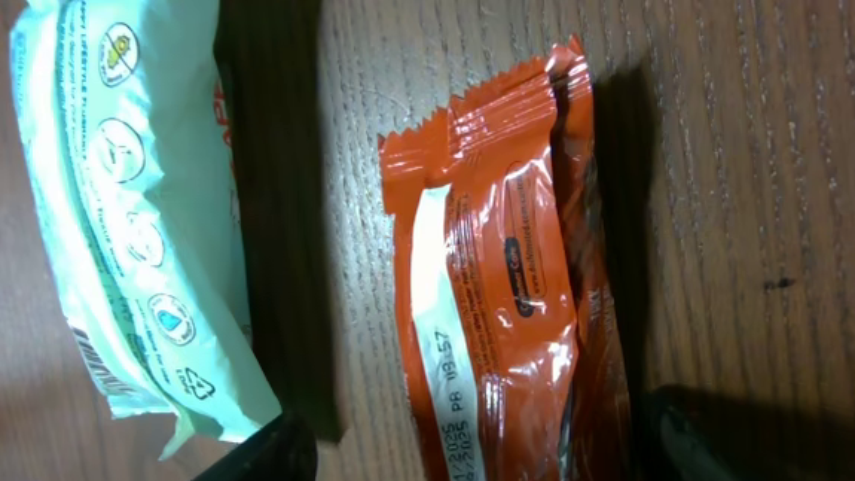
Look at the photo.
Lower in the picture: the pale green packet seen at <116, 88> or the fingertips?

The fingertips.

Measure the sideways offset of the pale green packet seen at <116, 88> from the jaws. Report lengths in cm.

7.1 cm to the left.

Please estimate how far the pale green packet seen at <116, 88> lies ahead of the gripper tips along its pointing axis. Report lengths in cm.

About 2.9 cm.

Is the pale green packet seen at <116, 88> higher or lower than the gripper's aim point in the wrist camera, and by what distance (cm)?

6.4 cm up.

